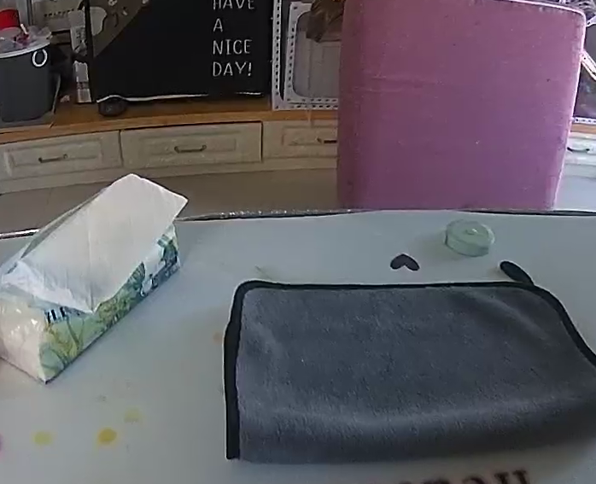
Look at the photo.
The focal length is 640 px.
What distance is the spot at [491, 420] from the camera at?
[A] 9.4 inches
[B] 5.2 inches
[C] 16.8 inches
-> C
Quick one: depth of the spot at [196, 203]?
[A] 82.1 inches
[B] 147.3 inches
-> A
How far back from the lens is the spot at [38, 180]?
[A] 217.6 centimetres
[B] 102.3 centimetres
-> A
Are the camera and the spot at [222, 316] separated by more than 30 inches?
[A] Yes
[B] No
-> B
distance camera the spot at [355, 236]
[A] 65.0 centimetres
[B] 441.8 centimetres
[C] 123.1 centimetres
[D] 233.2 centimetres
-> A
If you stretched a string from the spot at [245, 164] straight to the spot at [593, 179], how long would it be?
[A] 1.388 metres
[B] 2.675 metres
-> A
